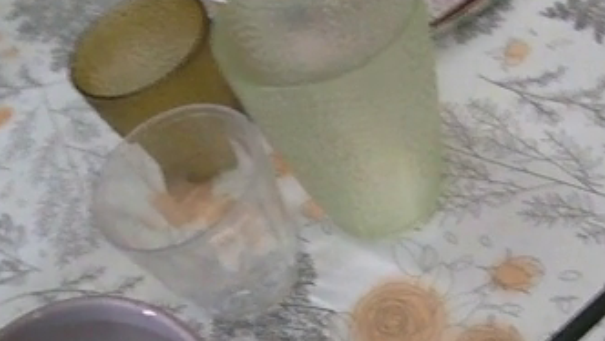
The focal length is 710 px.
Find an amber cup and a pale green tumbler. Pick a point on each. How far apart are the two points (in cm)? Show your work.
Amber cup: at (144, 53), depth ≈ 33.8 cm
Pale green tumbler: at (336, 81), depth ≈ 23.3 cm
Difference across the image ≈ 9.7 cm
Depth difference = 33.8 - 23.3 = 10.5 cm
Straight-line distance = √(difference across the image² + depth difference²) = √(9.7² + 10.5²) = 14.3 cm
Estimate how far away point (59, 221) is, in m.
0.402
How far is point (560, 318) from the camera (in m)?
0.287
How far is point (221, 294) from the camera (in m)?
0.311
